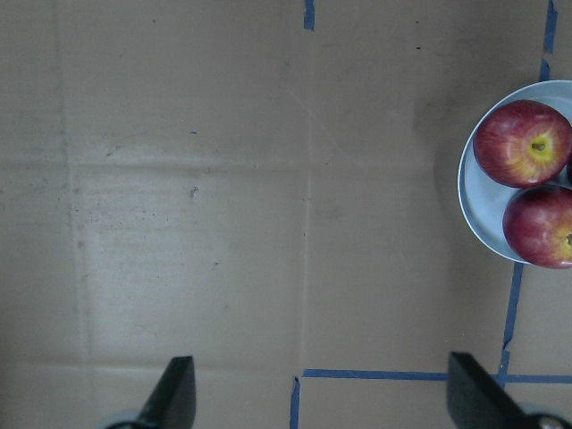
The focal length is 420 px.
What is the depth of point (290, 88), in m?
0.419
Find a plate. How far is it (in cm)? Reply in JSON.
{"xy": [483, 198], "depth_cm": 42.8}
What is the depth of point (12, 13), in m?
0.410
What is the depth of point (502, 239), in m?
0.433
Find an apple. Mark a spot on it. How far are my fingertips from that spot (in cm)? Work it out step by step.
Where the fingertips would meet: pixel (318, 365), depth ≈ 16.0 cm
Apple: pixel (523, 140), depth ≈ 35.6 cm
Forward = object depth - fingertip depth = 35.6 - 16.0 = 19.6 cm
Right of the fingertips ≈ 19.1 cm
Down from the fingertips ≈ -12.2 cm
Straight-line distance = sqrt(forward^2 + right^2 + down^2) = sqrt(19.6^2 + 19.1^2 + (-12.2)^2) = 30.0 cm
